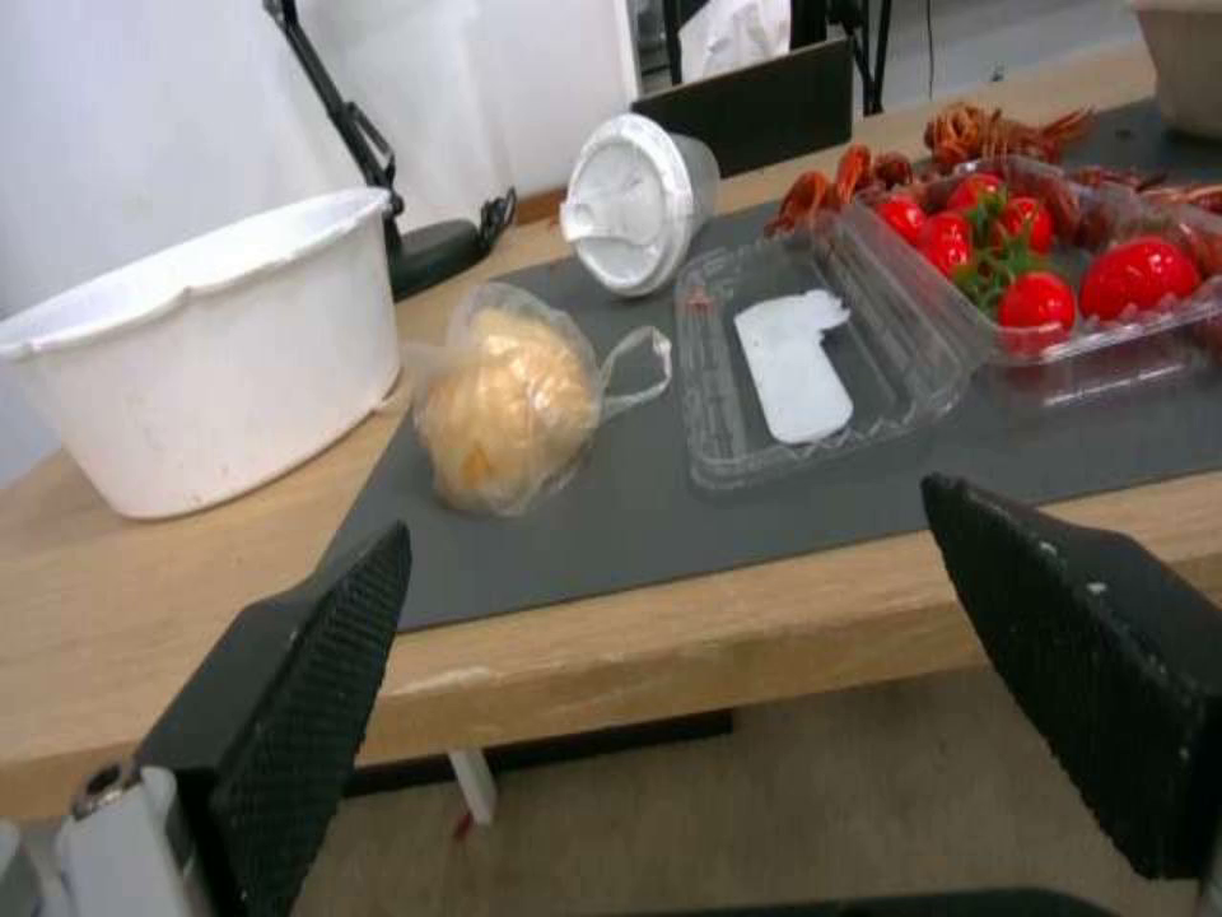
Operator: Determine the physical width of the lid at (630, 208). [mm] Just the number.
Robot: 88
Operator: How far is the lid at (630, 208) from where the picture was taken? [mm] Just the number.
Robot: 408
